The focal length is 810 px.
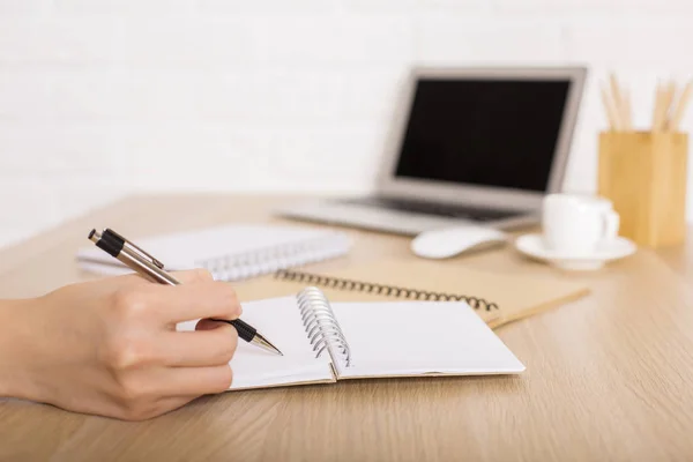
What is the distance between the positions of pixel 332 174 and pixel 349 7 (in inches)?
12.4

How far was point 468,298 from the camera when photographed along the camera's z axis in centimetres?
81

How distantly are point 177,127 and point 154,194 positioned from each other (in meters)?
0.14

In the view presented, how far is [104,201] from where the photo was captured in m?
1.59

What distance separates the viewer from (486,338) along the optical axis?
0.68m

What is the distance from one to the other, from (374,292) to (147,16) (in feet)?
2.99

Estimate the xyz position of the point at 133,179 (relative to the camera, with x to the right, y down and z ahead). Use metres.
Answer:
(-0.42, -0.10, 1.59)

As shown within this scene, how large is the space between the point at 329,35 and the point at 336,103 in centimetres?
13

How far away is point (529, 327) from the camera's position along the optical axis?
29.7 inches

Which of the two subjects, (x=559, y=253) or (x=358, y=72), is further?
(x=358, y=72)

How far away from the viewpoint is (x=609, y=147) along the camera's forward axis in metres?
1.13

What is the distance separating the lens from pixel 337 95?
1538 mm

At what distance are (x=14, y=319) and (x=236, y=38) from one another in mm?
1027

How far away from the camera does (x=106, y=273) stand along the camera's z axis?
0.95 metres

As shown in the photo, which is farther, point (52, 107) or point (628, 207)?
point (52, 107)

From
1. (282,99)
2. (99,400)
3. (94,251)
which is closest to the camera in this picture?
(99,400)

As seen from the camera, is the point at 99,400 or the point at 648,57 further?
the point at 648,57

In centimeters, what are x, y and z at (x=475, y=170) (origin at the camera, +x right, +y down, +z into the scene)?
(22, -10, 137)

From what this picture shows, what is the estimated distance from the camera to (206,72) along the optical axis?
1.54 m

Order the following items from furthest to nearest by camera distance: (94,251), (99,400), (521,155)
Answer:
1. (521,155)
2. (94,251)
3. (99,400)

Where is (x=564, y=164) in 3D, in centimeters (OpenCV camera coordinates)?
(33, -10, 125)

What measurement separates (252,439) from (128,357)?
10cm

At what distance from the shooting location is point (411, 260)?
3.32 ft
